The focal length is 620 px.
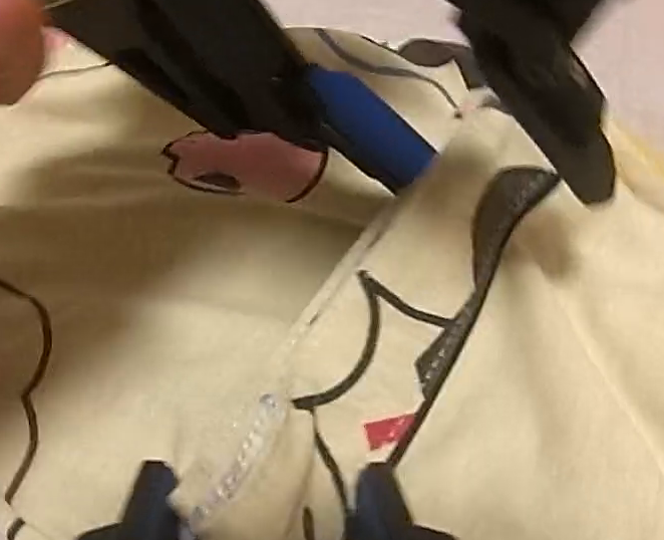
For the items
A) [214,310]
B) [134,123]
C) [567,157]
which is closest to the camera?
[567,157]

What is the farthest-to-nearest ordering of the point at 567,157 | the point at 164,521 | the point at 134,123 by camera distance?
the point at 134,123
the point at 567,157
the point at 164,521

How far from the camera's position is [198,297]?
0.16 m

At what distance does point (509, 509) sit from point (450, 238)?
0.214 feet

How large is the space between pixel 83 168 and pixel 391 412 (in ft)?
0.42

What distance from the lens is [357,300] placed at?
0.469 feet

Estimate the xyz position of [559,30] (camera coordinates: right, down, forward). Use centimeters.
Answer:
(4.0, -4.2, 9.5)

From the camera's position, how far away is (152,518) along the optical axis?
95mm

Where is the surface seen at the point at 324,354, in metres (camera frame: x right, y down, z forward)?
(-0.002, 0.019, 0.139)

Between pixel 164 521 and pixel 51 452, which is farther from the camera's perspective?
pixel 51 452

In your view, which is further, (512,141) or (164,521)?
(512,141)

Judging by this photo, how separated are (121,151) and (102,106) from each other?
26 millimetres

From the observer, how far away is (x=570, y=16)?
0.09 m

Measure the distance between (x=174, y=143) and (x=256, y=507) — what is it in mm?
124

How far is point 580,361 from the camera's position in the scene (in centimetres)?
13.7

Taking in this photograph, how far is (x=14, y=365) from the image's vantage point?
14.5 centimetres

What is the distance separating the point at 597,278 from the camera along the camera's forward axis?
15.6 cm

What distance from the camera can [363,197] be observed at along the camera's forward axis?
18.0 centimetres

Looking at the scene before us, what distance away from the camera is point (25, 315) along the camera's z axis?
15.4 cm

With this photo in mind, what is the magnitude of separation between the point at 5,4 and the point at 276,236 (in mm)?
105

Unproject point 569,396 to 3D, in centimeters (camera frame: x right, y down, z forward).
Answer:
(5.5, 2.8, 13.1)

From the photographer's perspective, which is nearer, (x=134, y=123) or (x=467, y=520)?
(x=467, y=520)

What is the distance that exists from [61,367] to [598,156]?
14.0 centimetres
